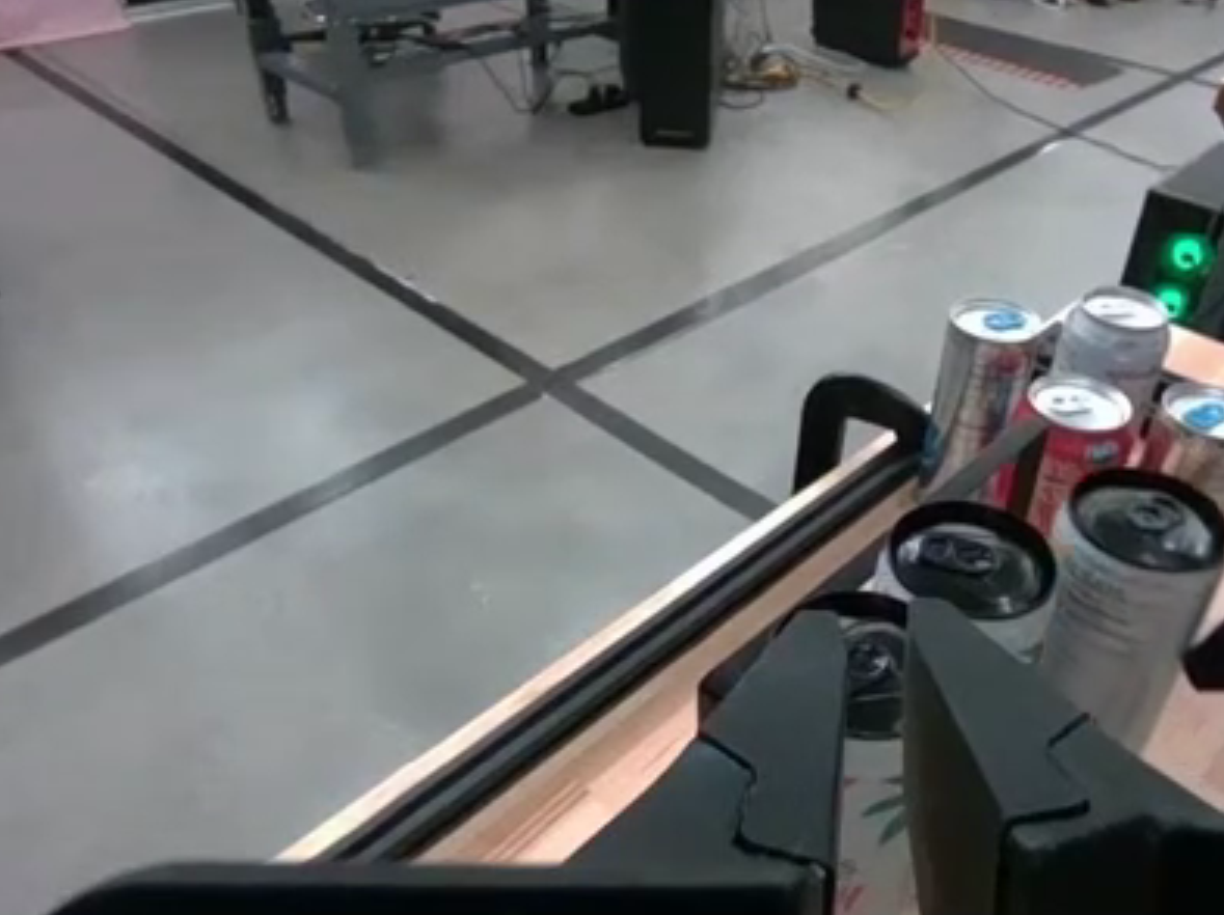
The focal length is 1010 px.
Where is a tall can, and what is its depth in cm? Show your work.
Position in the image: (1113, 337)
Opposite edges: (1065, 315), (1162, 363)
Apparent span = √((1162 - 1065)² + (363 - 315)²) = 108 px
Physical span ≈ 6.7 cm
Depth = focal length × physical span / apparent span = 1010 × 6.7 / 108 = 62.7 cm
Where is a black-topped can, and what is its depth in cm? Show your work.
Position in the image: (970, 555)
Opposite edges: (896, 529), (1047, 603)
Apparent span = √((1047 - 896)² + (603 - 529)²) = 168 px
Physical span ≈ 5.1 cm
Depth = focal length × physical span / apparent span = 1010 × 5.1 / 168 = 30.7 cm
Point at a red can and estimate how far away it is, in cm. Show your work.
Position in the image: (1079, 403)
Opposite edges: (1044, 454), (1132, 454)
Apparent span = 1132 - 1044 = 88 px
Physical span ≈ 4.6 cm
Depth = focal length × physical span / apparent span = 1010 × 4.6 / 88 = 52.8 cm
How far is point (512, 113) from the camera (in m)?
3.736
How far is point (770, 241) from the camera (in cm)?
304.2
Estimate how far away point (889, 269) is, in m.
2.935
